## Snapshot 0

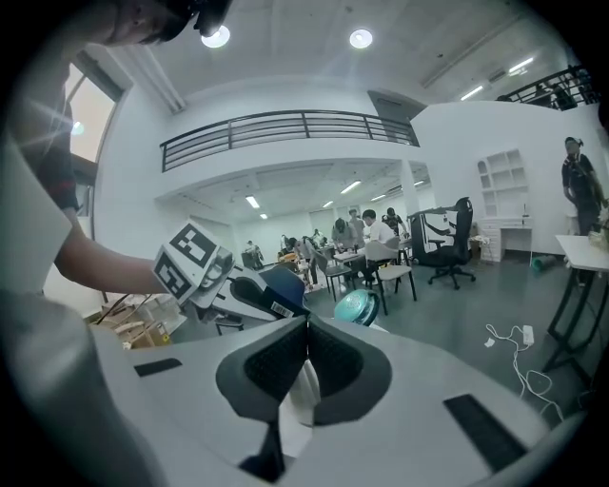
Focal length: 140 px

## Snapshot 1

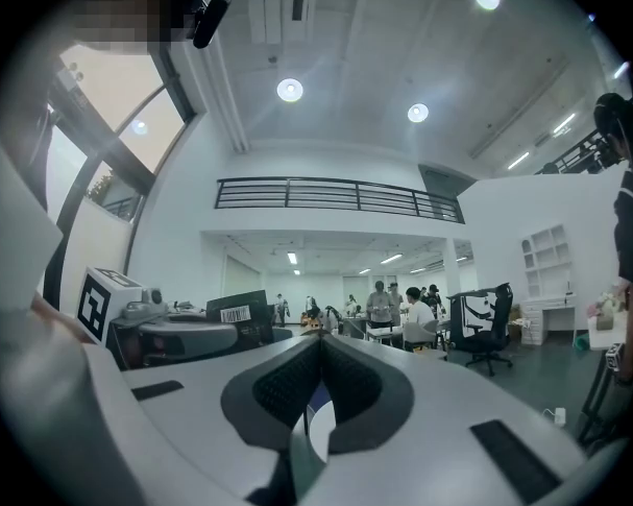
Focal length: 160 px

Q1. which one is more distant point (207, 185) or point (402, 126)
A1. point (402, 126)

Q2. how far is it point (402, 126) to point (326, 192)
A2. 12.5 ft

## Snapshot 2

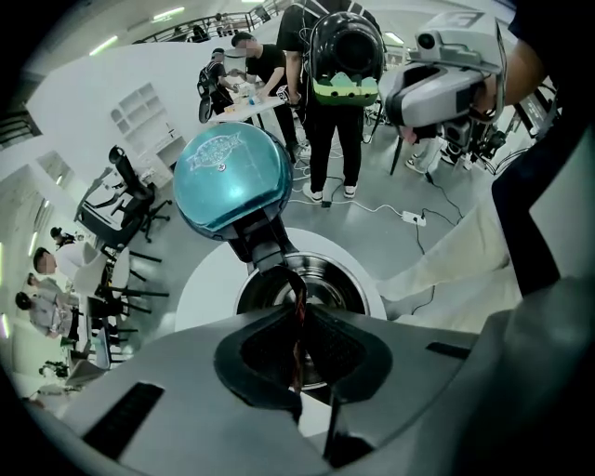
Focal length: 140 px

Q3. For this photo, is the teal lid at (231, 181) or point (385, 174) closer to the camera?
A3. the teal lid at (231, 181)

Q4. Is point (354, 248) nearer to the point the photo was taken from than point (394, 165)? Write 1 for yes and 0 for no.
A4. 1

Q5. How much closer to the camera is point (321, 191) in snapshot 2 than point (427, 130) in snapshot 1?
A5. 9.4 ft

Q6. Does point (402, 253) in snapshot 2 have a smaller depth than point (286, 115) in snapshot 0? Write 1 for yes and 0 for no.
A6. 1

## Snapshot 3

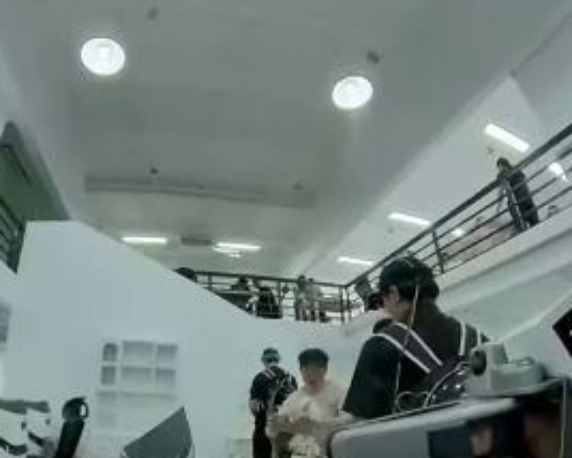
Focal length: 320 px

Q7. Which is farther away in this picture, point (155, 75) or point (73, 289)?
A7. point (155, 75)

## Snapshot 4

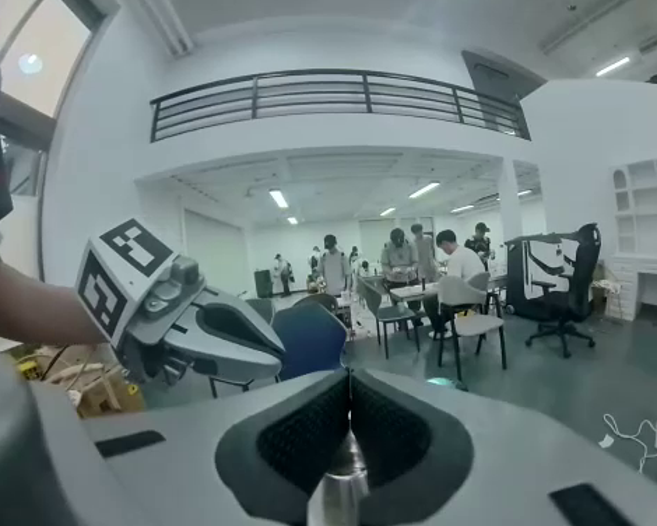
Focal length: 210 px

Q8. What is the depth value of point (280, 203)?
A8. 15.8 ft

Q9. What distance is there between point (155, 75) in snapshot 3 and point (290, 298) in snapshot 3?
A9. 18.5 ft

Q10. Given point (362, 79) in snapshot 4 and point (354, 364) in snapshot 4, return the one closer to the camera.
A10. point (354, 364) in snapshot 4

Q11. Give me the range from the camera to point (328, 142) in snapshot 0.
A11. 8.6 ft

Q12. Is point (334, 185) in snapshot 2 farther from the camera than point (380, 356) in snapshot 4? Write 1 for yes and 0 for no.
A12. 0

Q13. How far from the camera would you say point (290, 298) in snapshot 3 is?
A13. 26.4 ft

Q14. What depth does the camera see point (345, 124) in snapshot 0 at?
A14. 9.5 ft

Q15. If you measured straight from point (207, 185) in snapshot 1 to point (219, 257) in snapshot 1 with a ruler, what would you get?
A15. 5.9 ft

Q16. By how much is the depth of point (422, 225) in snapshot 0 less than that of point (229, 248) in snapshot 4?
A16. 10.2 ft

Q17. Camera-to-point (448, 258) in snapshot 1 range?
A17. 10.8 ft

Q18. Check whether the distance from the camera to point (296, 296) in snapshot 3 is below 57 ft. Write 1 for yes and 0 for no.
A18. 1

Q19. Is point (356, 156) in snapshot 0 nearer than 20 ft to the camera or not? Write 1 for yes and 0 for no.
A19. 1

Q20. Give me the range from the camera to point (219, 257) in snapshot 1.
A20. 12.3 ft

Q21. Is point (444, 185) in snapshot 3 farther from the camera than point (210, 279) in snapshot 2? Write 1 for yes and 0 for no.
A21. 1

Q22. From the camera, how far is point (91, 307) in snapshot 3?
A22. 13.0 ft

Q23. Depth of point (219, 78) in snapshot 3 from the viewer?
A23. 19.3 ft

